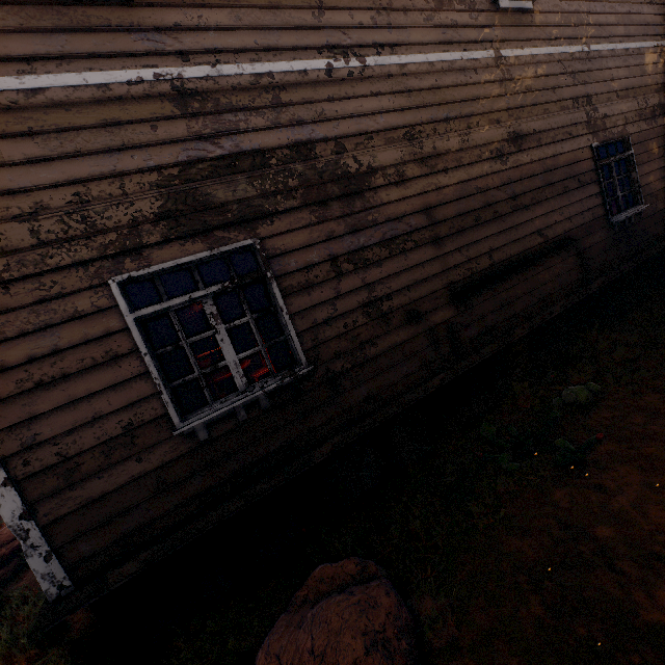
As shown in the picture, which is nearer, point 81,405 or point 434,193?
point 81,405

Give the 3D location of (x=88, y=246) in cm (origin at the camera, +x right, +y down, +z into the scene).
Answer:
(-210, -74, 286)

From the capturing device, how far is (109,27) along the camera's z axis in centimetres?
294

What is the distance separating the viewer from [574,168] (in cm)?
589

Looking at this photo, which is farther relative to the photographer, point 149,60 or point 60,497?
point 149,60

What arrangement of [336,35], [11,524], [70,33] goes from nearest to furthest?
[11,524]
[70,33]
[336,35]

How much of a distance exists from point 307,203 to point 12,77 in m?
2.57

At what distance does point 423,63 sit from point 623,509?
5.52 meters

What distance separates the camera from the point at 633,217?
6.66 m

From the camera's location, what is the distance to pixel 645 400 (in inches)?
160

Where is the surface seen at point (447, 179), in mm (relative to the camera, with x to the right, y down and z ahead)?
(1593, -2126, 4613)

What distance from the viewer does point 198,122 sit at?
128 inches

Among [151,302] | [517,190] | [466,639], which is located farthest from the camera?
[151,302]

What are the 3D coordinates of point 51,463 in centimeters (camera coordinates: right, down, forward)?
(-230, 108, 273)

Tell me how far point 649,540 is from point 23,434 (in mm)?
4967

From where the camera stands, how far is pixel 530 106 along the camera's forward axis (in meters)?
5.41

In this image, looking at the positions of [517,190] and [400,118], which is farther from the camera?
[517,190]

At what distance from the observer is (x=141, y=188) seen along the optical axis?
120 inches

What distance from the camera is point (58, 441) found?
9.06 feet

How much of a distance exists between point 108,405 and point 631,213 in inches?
358

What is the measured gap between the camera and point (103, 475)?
2.89m

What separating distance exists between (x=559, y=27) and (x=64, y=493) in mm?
9558

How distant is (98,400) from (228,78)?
132 inches
